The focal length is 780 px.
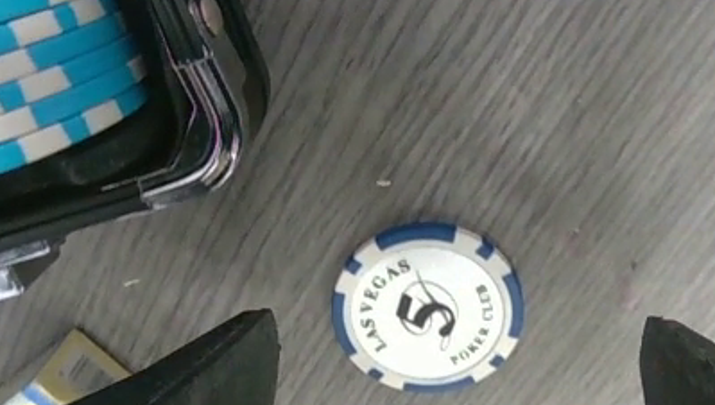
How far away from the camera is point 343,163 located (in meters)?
0.153

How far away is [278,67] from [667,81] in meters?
0.072

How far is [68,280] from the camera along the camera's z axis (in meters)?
0.170

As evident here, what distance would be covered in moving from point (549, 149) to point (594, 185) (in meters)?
0.012

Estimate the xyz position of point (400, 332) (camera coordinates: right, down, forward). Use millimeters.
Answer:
(9, 27, 161)

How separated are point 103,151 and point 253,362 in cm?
4.6

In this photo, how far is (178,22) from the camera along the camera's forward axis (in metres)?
0.110

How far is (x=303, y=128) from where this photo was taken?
5.93 inches

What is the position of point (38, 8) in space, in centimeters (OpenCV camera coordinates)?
(-4.0, -2.5, 10.6)

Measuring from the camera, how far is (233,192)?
158 mm

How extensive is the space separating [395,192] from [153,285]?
55mm

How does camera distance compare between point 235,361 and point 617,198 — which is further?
point 617,198

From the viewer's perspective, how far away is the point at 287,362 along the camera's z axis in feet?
0.566

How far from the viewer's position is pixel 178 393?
0.343 feet

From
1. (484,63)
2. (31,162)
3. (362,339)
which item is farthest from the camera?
(362,339)

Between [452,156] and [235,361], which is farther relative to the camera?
[452,156]

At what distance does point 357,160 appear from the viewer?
152mm

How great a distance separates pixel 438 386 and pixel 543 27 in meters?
0.077

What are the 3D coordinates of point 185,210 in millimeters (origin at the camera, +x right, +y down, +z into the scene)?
(-33, 2, 160)

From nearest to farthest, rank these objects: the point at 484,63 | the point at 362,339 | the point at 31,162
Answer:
the point at 31,162
the point at 484,63
the point at 362,339

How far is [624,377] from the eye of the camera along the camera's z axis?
0.542ft

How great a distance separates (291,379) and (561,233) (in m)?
0.068

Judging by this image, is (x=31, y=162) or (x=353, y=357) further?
(x=353, y=357)
